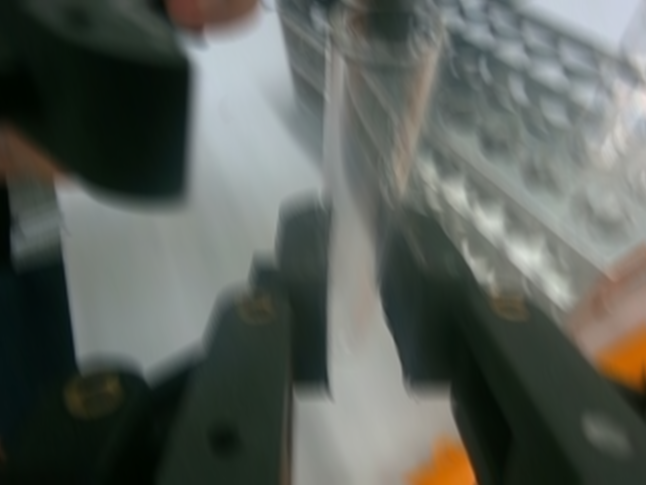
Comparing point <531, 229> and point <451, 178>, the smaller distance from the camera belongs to point <531, 229>.
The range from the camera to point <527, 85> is 193 mm.
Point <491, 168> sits 165 mm from the camera.
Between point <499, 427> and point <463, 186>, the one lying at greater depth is point <463, 186>.
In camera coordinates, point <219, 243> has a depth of 254 mm.
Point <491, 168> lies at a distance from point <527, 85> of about 56 mm.
